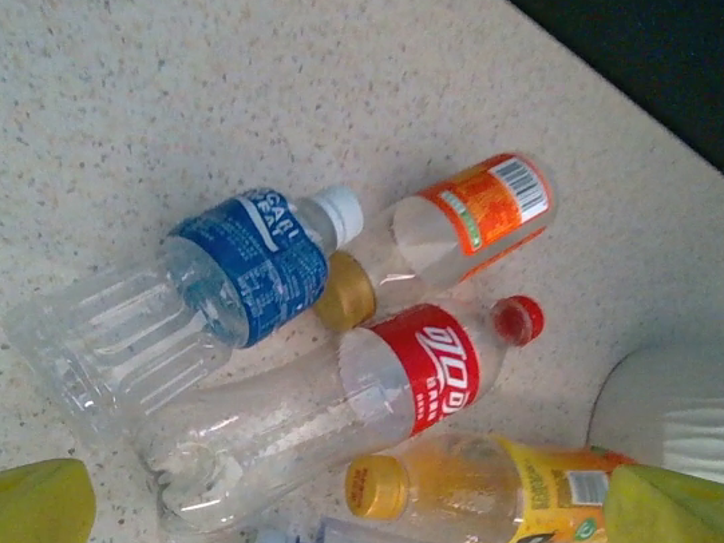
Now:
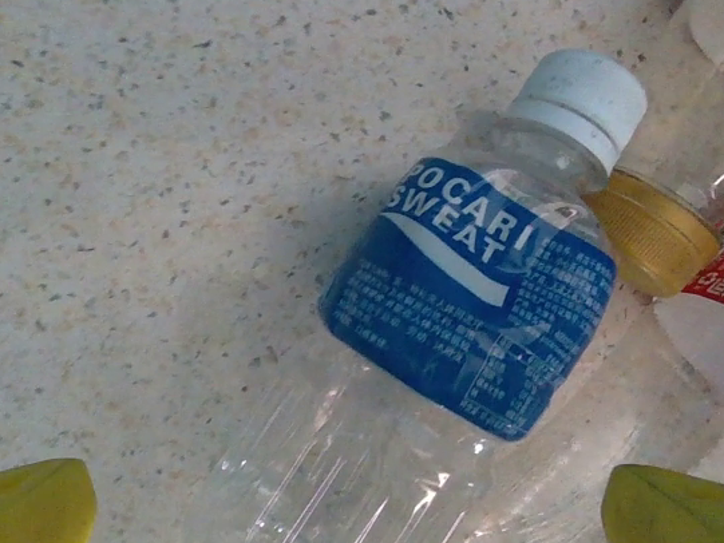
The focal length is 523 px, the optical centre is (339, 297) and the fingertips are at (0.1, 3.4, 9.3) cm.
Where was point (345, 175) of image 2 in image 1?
[206, 197]
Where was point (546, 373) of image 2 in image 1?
[280, 295]
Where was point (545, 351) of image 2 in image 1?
[284, 281]
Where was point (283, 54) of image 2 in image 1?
[203, 123]
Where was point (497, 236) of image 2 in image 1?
[282, 228]
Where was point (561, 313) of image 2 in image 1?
[298, 269]
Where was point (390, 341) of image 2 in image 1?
[215, 239]
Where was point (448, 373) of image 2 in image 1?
[238, 263]
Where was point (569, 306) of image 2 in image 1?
[302, 269]
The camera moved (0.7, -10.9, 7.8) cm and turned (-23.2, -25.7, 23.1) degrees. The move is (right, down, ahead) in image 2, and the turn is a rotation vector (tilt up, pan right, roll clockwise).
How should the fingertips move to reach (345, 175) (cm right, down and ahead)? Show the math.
Same point in image 1: (206, 197)
Lens distortion: small
Corrected for the turn = (206, 197) rotated by (23.2, 25.7, -23.1) degrees = (359, -22)
Shift in y = -22 − 175 = -197 px
Pixels from centre = -22 − 297 = -319 px
Depth = (focal length × move down − pixels from centre × move ahead) ÷ shift = (523 × (-10.9) − (-319) × 7.8) ÷ (-197) = (-5700.7 − (-2488.2)) ÷ (-197) = -3212.5 ÷ (-197) = 16.3 cm
Right of the camera = (x − centre x) × depth ÷ focal length = (345 − 339) × 16.3 ÷ 523 = 0.2 cm
Down from the camera = (y − centre y) × depth ÷ focal length = (175 − 297) × 16.3 ÷ 523 = -3.8 cm
From the fingertips = (right, down, depth) − fingertips = (0.2, -3.8, 16.3) − (0.1, 3.4, 9.3) = (0.1, -7.2, 7.0) cm
Between the fingers? no
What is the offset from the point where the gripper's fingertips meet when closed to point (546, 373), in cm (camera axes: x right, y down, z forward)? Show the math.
Same point in image 1: (280, 295)
Lens distortion: small
Corrected for the turn = (280, 295) rotated by (23.2, 25.7, -23.1) degrees = (480, 42)
Shift in y = 42 − 373 = -331 px
Pixels from centre = 42 − 297 = -255 px
Depth = (focal length × move down − pixels from centre × move ahead) ÷ shift = (523 × (-10.9) − (-255) × 7.8) ÷ (-331) = (-5700.7 − (-1989)) ÷ (-331) = -3711.7 ÷ (-331) = 11.2 cm
Right of the camera = (x − centre x) × depth ÷ focal length = (546 − 339) × 11.2 ÷ 523 = 4.4 cm
Down from the camera = (y − centre y) × depth ÷ focal length = (373 − 297) × 11.2 ÷ 523 = 1.6 cm
From the fingertips = (right, down, depth) − fingertips = (4.4, 1.6, 11.2) − (0.1, 3.4, 9.3) = (4.3, -1.8, 1.9) cm
Between the fingers? no
